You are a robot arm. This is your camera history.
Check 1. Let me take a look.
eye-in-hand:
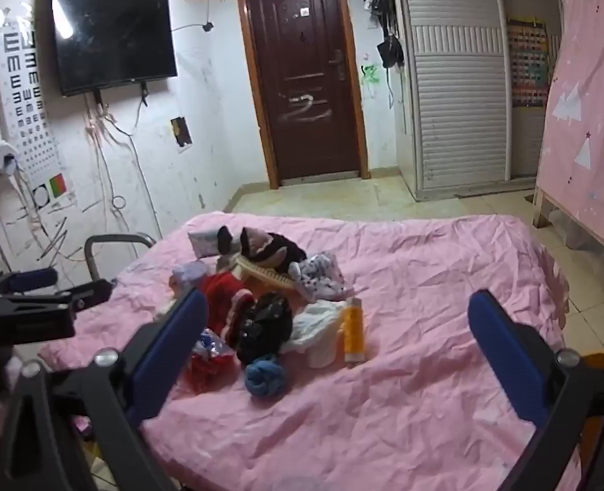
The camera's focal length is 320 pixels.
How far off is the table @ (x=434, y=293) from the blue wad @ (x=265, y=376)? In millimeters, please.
191 millimetres
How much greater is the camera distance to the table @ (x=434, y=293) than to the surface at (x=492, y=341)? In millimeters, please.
223 millimetres
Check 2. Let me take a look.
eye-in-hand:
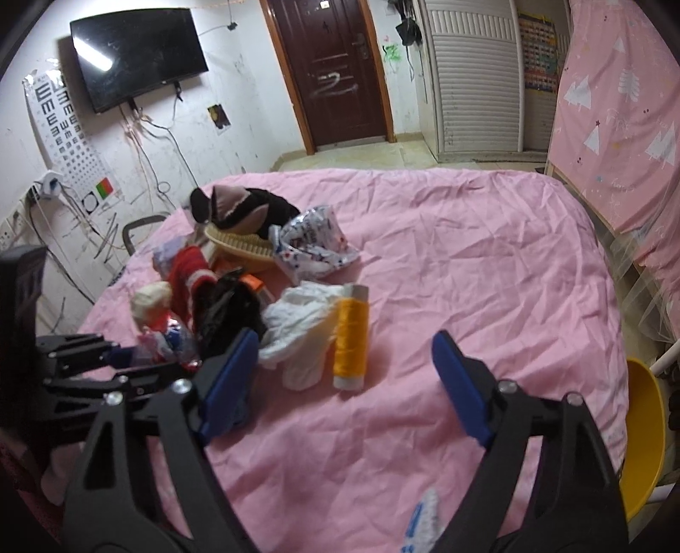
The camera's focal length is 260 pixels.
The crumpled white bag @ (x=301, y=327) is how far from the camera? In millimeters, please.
139 millimetres
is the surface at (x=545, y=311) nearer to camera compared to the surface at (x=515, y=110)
yes
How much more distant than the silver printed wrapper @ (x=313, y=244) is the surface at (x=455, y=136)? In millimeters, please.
1509 millimetres
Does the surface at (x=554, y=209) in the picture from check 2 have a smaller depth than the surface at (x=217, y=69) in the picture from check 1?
yes
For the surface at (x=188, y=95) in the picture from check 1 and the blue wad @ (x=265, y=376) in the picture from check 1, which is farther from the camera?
the surface at (x=188, y=95) in the picture from check 1
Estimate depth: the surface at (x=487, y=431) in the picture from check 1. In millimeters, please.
168 millimetres
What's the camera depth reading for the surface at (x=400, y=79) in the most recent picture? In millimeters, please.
1885 millimetres
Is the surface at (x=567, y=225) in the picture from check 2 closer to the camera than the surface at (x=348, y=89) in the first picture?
yes
